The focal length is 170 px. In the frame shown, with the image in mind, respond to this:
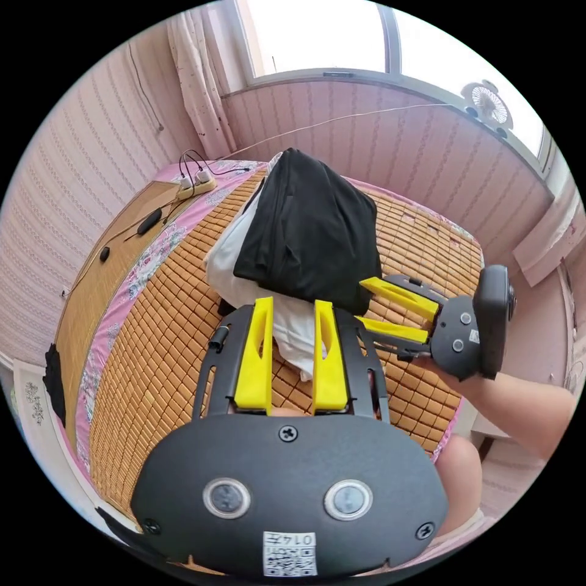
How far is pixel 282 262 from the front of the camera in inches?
7.69

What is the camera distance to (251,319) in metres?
0.098

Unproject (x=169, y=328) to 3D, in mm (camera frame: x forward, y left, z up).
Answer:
(323, 280, -66)

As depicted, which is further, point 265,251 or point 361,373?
point 265,251

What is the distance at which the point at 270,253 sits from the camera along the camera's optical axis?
7.60 inches

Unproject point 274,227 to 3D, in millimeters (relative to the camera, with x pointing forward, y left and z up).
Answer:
(194, 24, 84)

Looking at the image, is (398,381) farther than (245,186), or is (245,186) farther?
(245,186)

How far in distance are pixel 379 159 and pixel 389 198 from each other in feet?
1.585

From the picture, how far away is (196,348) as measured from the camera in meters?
0.299

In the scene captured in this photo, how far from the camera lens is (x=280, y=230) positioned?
0.193 metres

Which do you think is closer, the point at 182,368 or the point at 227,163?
the point at 182,368

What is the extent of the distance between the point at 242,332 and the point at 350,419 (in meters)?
0.066

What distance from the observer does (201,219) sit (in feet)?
1.457

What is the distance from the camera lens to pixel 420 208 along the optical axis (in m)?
0.371

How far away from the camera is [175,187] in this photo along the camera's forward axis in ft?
1.908

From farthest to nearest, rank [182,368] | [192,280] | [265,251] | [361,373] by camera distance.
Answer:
[192,280]
[182,368]
[265,251]
[361,373]

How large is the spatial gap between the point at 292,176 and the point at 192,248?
0.334 m

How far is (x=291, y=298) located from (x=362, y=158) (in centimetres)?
90.5

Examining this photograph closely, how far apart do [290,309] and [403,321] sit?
0.202 metres

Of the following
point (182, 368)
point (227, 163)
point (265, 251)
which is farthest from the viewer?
point (227, 163)

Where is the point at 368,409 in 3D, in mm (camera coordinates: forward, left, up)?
(56, -30, -44)

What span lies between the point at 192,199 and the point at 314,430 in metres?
0.718

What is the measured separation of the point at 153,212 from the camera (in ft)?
1.567
